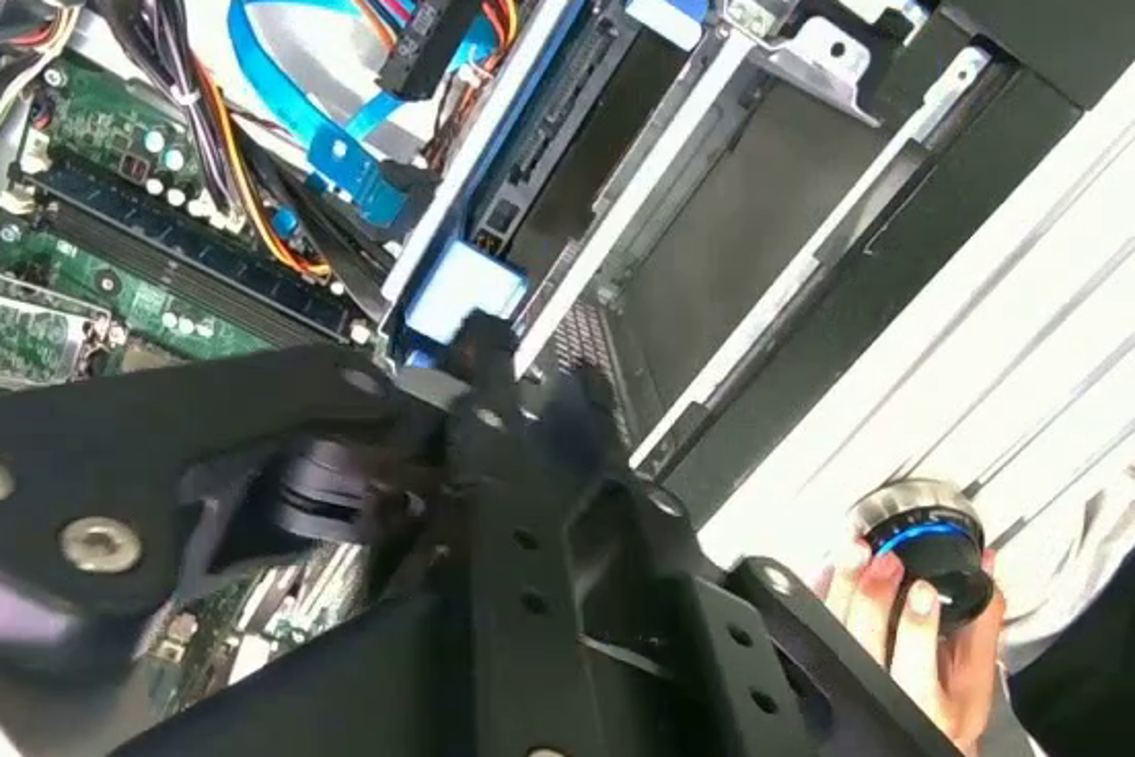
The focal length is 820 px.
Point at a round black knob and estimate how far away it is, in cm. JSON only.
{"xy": [922, 521], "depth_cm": 41.0}
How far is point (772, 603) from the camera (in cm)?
11.4
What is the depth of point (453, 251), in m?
0.202
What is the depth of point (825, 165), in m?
0.230
